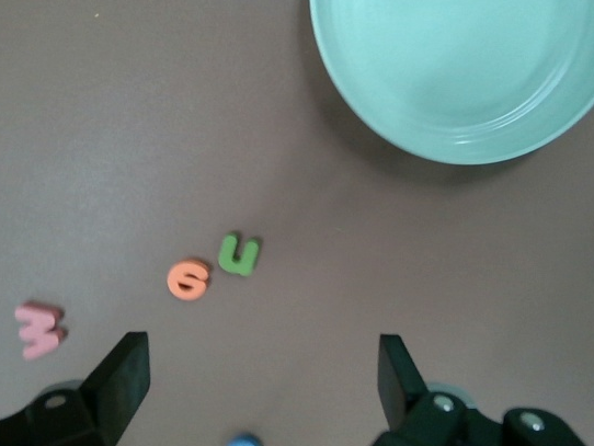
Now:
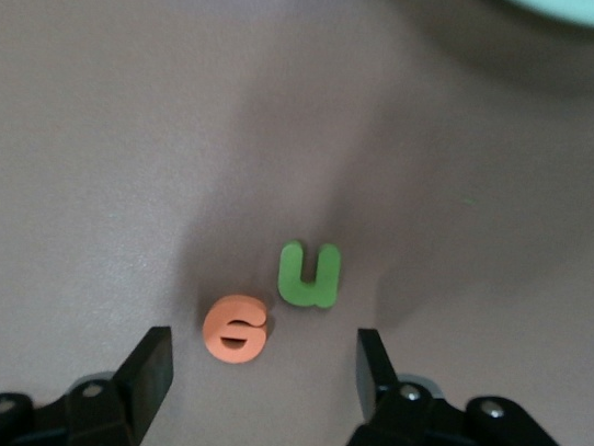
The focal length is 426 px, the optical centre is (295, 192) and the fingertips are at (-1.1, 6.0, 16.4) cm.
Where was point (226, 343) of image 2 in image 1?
[180, 287]
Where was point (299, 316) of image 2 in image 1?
[228, 278]
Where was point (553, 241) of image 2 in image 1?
[385, 260]
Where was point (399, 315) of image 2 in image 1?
[289, 287]
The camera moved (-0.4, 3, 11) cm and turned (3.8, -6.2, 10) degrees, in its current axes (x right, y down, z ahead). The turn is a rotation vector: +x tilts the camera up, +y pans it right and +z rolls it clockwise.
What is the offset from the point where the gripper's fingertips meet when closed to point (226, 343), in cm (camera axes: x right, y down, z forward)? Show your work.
Same point in image 1: (180, 287)
Lens distortion: small, but the point shifts too little to triangulate reliably
Depth by eye ≈ 17.2 cm
Right of the camera = (x − centre x) × depth ÷ focal length = (226 − 295) × 17.2 ÷ 426 = -2.8 cm
Down from the camera = (y − centre y) × depth ÷ focal length = (343 − 192) × 17.2 ÷ 426 = 6.1 cm
From the fingertips = (right, down, depth) − fingertips = (-2.8, 6.1, 17.2) − (-1.1, 6.0, 16.4) = (-1.7, 0.1, 0.8) cm
If I closed now, would that point be between the fingertips? maybe
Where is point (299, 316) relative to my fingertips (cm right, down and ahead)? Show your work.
Same point in image 1: (228, 278)
Lens distortion: small
Corrected for the turn = (228, 278) rotated by (-3.8, 6.2, -10) degrees = (292, 313)
Disparity in x = 292 − 299 = -7 px, too small to triangulate
Depth by eye ≈ 17.4 cm
Right of the camera = (x − centre x) × depth ÷ focal length = (299 − 295) × 17.4 ÷ 426 = 0.2 cm
Down from the camera = (y − centre y) × depth ÷ focal length = (316 − 192) × 17.4 ÷ 426 = 5.1 cm
From the fingertips = (right, down, depth) − fingertips = (0.2, 5.1, 17.4) − (-1.1, 6.0, 16.4) = (1.3, -0.9, 1.0) cm
If I closed now, would that point be between the fingertips? maybe
